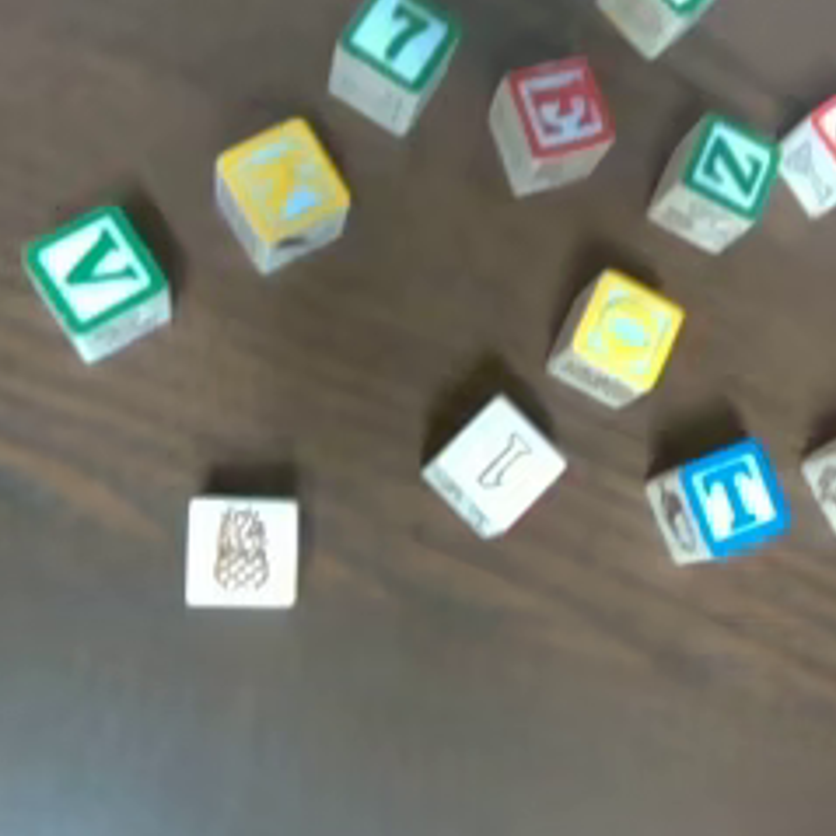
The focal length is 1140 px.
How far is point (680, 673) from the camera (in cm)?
38.2
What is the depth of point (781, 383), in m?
0.40
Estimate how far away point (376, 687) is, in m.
0.36
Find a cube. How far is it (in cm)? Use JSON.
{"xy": [491, 470], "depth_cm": 34.3}
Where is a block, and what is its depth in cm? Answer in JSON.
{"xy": [281, 190], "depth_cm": 33.7}
